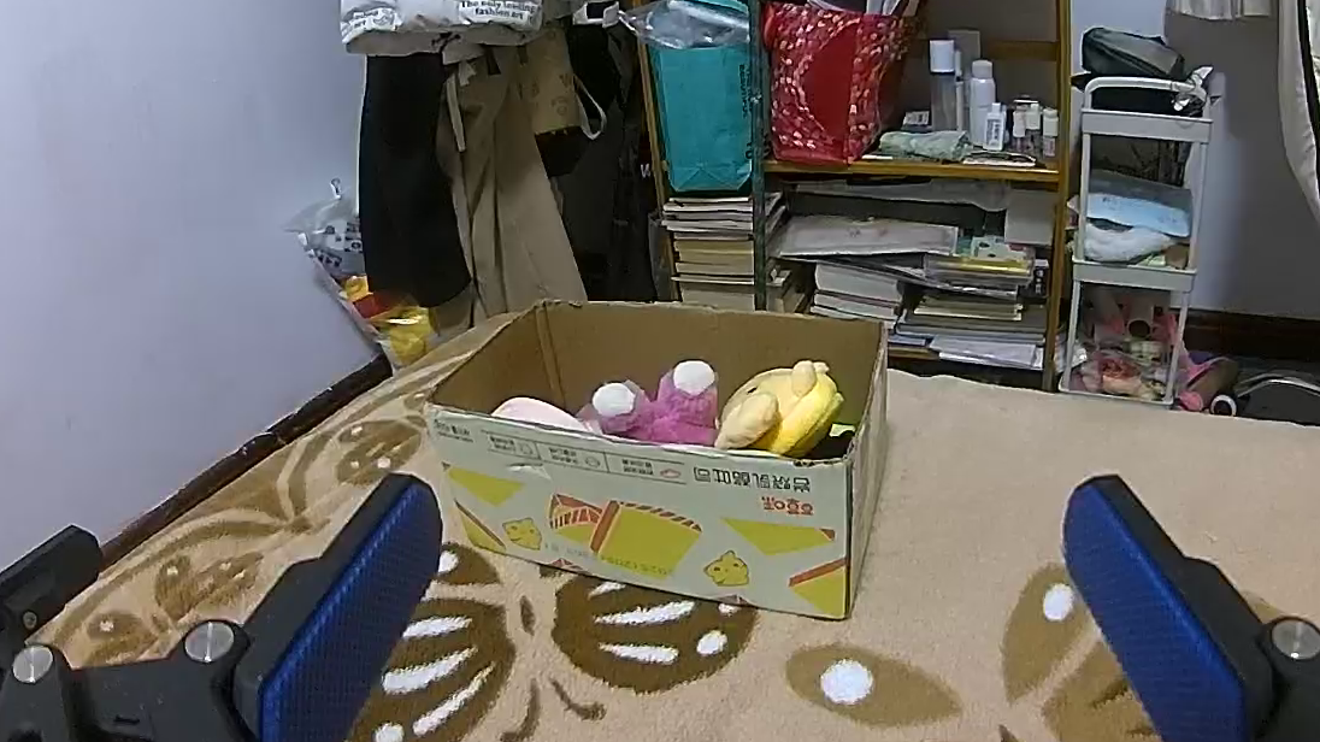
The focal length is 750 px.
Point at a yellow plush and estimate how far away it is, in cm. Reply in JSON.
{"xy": [788, 413], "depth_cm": 34.6}
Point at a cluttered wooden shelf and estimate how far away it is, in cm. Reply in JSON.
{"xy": [978, 170], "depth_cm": 109.6}
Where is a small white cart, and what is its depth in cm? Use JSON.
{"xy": [1131, 239], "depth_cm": 100.7}
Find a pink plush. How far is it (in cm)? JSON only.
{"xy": [661, 413], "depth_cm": 36.1}
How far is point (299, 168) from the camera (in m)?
1.215
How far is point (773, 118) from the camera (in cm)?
117.5
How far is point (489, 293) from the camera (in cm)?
131.3
